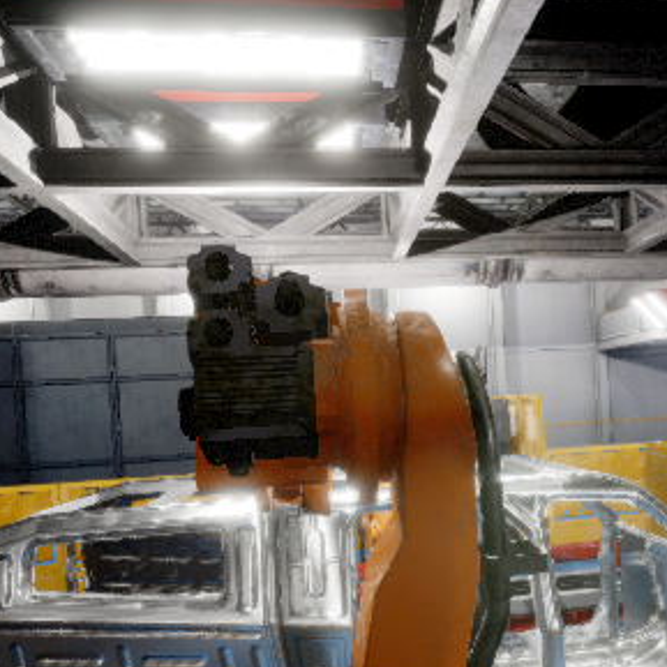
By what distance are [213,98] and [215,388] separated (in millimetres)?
3357

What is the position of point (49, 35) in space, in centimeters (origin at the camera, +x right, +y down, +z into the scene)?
(-113, -120, 348)

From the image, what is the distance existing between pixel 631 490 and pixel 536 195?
22982 mm

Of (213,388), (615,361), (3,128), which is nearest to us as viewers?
(213,388)

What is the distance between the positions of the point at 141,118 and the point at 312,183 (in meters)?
0.91

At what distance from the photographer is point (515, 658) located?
15.2ft

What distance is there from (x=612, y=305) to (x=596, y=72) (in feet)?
84.5

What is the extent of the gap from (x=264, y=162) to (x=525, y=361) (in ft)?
82.1

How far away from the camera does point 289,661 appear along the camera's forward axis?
2966 millimetres

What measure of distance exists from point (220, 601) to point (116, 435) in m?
15.4

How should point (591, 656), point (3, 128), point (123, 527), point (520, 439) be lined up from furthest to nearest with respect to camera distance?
point (520, 439) > point (591, 656) > point (3, 128) > point (123, 527)

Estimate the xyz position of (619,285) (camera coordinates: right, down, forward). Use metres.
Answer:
(11.39, -1.87, 28.16)

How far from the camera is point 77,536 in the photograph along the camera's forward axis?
314 cm

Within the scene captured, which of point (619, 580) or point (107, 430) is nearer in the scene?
point (619, 580)

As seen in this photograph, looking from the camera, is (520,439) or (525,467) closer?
(525,467)

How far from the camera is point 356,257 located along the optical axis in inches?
239

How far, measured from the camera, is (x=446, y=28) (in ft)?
12.0

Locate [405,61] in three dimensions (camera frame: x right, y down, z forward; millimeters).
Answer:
(423, -1447, 4182)

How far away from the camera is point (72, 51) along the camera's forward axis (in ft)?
11.9

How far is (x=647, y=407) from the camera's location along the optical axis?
27656mm

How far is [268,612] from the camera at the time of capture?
3.07m

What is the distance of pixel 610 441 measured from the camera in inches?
1074

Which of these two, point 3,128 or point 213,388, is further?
point 3,128
